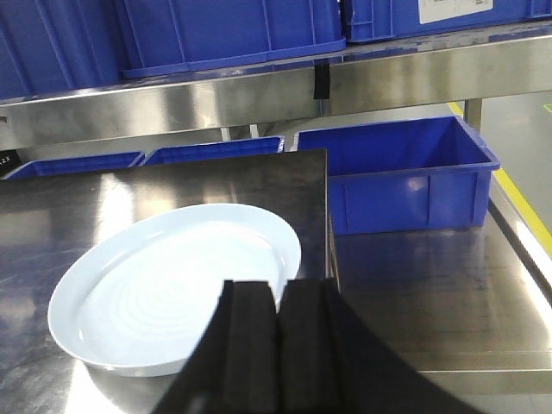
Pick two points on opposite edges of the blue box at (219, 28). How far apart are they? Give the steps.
Actual size ≈ 31.8 cm
Edge pixels: (124, 39), (338, 16)
Apparent size = √((338 - 124)² + (39 - 16)²) = 215 px
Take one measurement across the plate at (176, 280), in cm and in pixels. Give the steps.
Actual size ≈ 18.4 cm
Edge pixels: (71, 354), (273, 214)
Apparent size = √((273 - 71)² + (354 - 214)²) = 246 px
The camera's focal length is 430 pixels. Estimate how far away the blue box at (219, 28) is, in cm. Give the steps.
Depth = focal length · actual size / apparent size = 430 · 31.8 / 215 = 63.6 cm
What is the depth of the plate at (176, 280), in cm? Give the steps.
Depth = focal length · actual size / apparent size = 430 · 18.4 / 246 = 32.2 cm
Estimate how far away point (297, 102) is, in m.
0.516
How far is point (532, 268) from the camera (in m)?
0.894
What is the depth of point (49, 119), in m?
0.560
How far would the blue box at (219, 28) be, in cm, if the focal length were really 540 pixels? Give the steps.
Depth = focal length · actual size / apparent size = 540 · 31.8 / 215 = 79.9 cm
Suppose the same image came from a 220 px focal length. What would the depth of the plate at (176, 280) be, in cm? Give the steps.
Depth = focal length · actual size / apparent size = 220 · 18.4 / 246 = 16.5 cm
